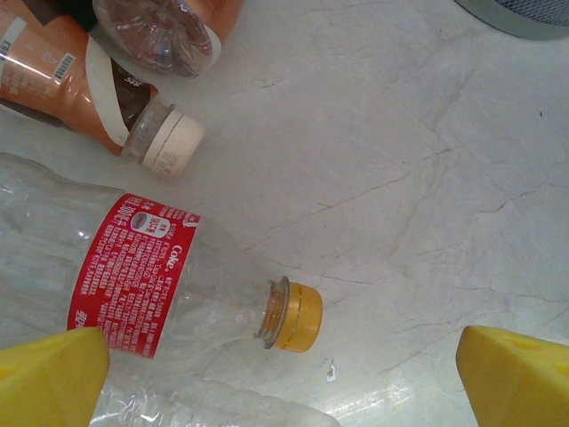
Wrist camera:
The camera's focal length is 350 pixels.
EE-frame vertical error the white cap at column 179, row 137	35 millimetres up
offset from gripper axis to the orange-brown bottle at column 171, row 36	51 millimetres to the left, 76 millimetres up
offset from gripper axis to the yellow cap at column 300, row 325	8 millimetres to the right, 33 millimetres down
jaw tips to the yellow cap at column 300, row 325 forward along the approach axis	43 millimetres
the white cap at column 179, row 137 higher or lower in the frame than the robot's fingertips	Higher
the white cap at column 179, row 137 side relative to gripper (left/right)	Left
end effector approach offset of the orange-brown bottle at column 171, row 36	113 millimetres
